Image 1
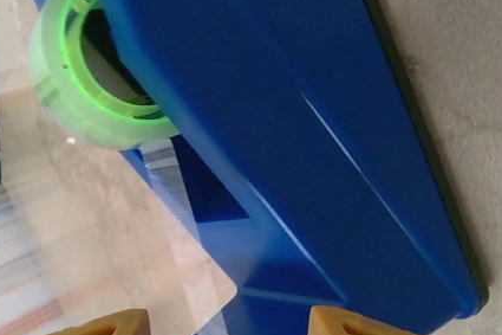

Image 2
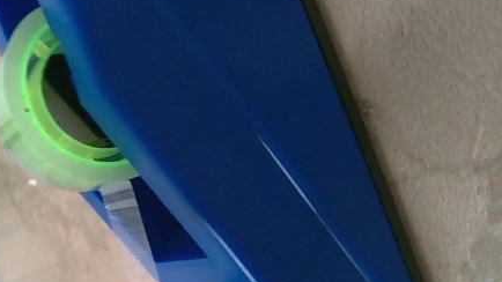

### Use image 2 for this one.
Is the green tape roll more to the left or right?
Left.

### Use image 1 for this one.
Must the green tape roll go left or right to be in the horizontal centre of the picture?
Right.

